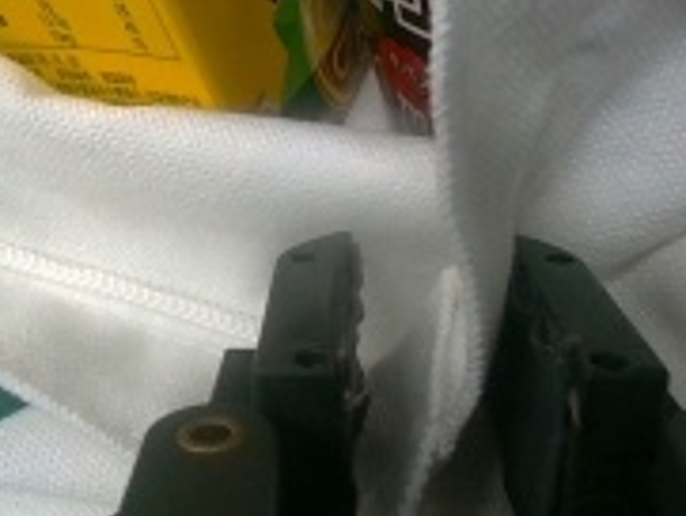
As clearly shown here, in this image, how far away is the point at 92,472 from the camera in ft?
0.32

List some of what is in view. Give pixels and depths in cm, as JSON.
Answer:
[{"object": "white hem", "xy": [449, 369], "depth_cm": 8.5}]

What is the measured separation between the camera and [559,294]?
0.268 ft

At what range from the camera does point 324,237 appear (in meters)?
0.10

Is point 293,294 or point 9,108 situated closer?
point 293,294

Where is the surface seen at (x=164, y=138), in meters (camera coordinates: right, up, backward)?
(-0.023, 0.016, -0.109)

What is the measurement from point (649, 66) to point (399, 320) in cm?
4.2

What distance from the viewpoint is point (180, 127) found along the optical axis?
0.357ft

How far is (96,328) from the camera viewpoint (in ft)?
0.33

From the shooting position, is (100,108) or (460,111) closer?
(460,111)

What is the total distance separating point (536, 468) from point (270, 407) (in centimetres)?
2.6

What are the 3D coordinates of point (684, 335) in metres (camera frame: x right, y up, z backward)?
(0.040, -0.009, -0.096)

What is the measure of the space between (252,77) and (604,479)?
72 millimetres

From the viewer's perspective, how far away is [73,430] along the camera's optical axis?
9.9 centimetres

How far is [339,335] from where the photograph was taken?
77mm

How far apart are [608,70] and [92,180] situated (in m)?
0.07

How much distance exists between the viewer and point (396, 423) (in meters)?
0.09
